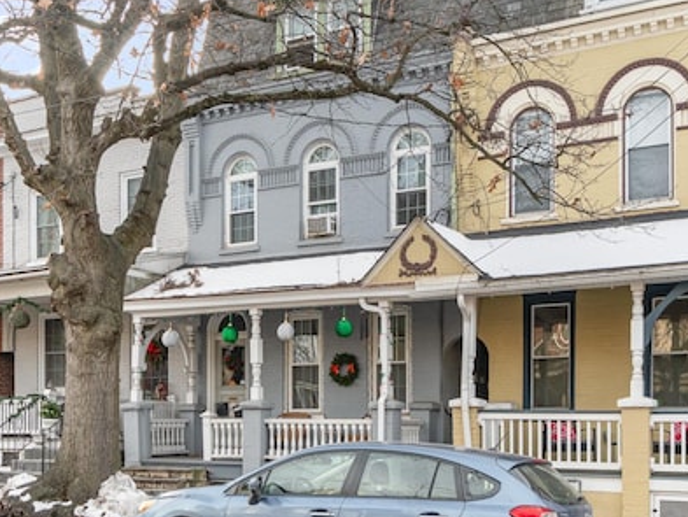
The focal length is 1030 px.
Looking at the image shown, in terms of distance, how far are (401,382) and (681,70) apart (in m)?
6.63

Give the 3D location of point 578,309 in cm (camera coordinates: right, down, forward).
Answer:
(351, 76, 1555)

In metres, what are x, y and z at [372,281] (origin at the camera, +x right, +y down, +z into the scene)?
(0.41, 0.33, 15.18)

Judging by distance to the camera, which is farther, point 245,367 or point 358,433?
point 245,367

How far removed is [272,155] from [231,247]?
183 centimetres

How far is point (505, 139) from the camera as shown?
15.1 meters

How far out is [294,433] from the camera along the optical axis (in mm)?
16040

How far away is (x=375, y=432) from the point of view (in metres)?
15.5

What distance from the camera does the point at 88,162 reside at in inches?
513

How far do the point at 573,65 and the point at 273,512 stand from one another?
927 centimetres

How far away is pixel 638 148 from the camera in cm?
1517

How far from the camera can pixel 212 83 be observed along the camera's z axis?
61.1 feet

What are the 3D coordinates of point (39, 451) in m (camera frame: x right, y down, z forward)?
(-5.50, 3.47, 18.69)

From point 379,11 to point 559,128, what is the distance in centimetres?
415

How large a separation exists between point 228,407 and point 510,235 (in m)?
6.29

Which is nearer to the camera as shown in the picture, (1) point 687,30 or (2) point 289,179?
(1) point 687,30

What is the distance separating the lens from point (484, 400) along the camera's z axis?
1546cm

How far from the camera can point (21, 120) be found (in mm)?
21346

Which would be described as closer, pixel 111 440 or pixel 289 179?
pixel 111 440

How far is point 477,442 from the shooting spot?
14.3 m

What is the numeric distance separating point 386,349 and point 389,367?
0.28 m
